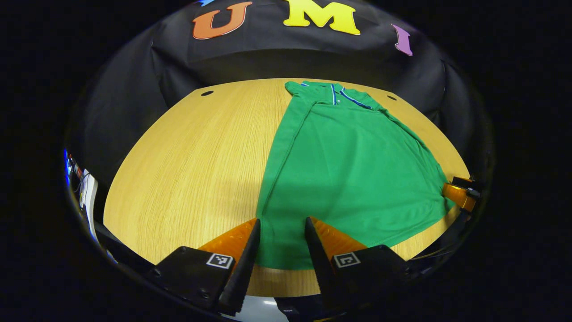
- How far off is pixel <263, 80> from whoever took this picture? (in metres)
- Roughly 0.504 m.
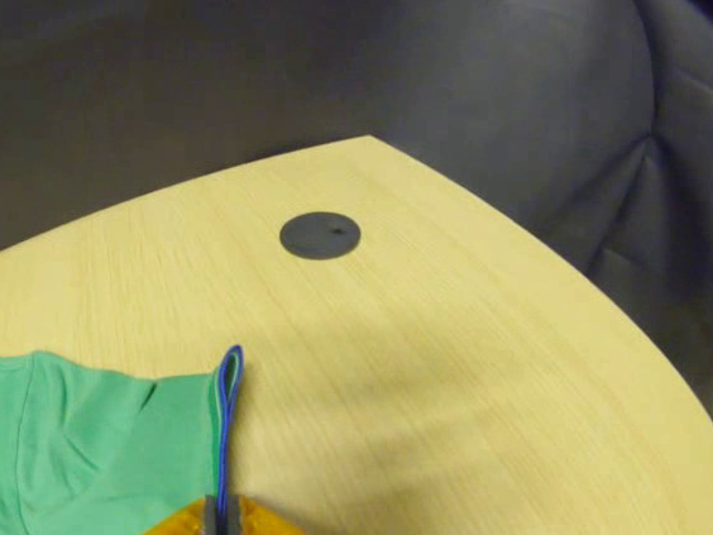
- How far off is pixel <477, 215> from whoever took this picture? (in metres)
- Roughly 0.269 m.
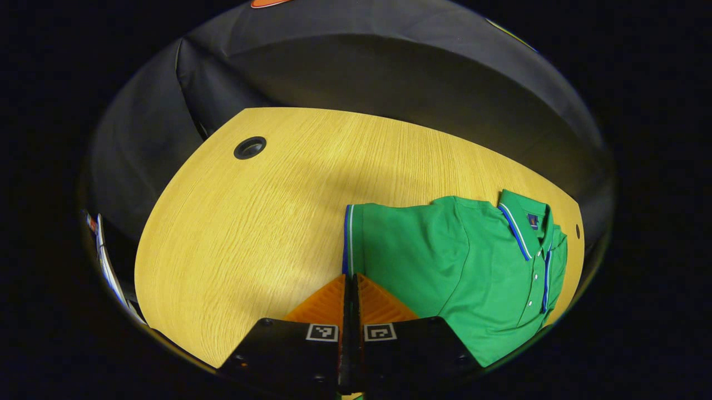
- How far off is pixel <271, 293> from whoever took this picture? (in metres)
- Roughly 0.121 m.
